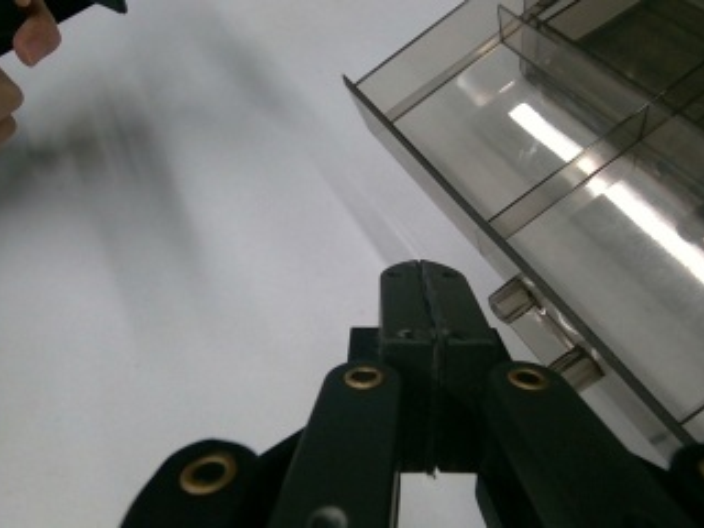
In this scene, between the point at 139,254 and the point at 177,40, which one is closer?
the point at 139,254

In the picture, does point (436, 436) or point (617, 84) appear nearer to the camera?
point (436, 436)

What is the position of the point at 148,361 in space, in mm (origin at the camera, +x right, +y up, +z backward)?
(-90, -43, -214)

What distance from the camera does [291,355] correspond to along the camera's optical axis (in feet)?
0.64

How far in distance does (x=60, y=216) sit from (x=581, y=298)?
276 mm

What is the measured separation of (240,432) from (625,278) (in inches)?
6.11

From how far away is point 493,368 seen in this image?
71mm

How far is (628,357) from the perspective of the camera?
0.16m

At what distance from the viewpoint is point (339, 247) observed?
213 millimetres

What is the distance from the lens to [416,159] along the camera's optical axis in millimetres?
154

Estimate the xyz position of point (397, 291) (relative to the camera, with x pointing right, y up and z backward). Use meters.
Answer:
(0.009, -0.005, -0.093)

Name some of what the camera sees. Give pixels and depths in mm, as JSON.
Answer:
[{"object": "handle", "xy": [546, 331], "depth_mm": 128}]

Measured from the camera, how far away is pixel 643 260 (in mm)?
171

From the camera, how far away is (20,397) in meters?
0.23

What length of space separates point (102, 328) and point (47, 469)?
0.06 metres

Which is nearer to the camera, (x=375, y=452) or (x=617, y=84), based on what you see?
(x=375, y=452)

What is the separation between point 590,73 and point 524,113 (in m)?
0.04

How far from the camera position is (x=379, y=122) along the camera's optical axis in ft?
0.55
